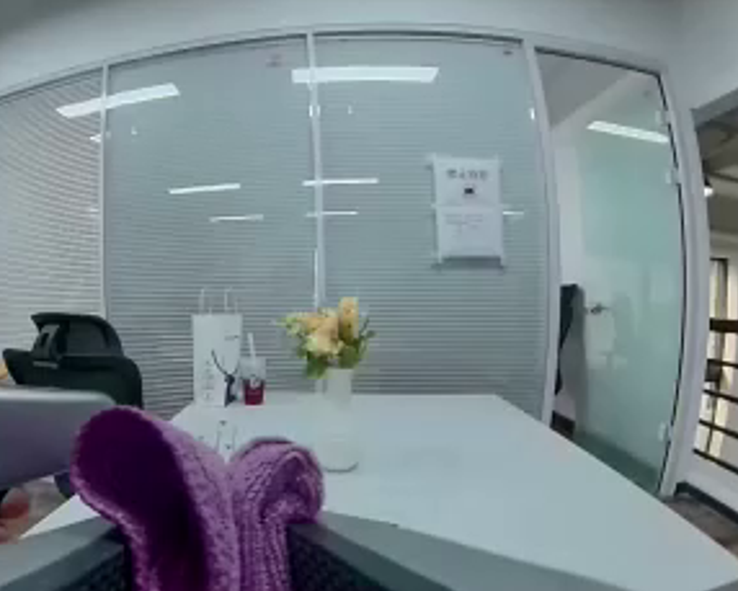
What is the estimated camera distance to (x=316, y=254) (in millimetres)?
1863

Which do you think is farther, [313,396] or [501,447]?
[313,396]

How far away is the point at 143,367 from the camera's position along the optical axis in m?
1.712

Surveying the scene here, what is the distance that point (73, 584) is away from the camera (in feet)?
0.153

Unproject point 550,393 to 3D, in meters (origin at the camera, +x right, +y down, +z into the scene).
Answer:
(0.934, 0.468, 2.007)

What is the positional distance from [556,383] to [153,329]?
85.09 inches

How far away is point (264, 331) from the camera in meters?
1.820

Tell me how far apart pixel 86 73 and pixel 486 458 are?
2637mm

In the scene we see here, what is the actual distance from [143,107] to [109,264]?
0.896m

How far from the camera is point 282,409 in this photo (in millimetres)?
1154

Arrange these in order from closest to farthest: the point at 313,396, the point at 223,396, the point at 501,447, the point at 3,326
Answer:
the point at 501,447 < the point at 223,396 < the point at 313,396 < the point at 3,326

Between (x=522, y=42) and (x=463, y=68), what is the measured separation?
0.408 meters

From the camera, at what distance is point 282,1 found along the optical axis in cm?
185.5

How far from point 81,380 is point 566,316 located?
2296 millimetres

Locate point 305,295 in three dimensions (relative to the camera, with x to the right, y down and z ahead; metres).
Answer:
(-0.293, -0.002, 1.854)

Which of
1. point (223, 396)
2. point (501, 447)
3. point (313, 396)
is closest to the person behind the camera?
point (501, 447)

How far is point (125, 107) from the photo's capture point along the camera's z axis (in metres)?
1.742

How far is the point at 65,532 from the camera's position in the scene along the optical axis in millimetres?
64

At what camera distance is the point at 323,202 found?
6.142 ft

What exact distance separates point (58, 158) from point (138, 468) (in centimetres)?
245.9

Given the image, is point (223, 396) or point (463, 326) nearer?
point (223, 396)

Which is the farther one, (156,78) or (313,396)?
(156,78)

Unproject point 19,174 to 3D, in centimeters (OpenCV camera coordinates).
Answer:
(-198.3, -80.3, 164.1)
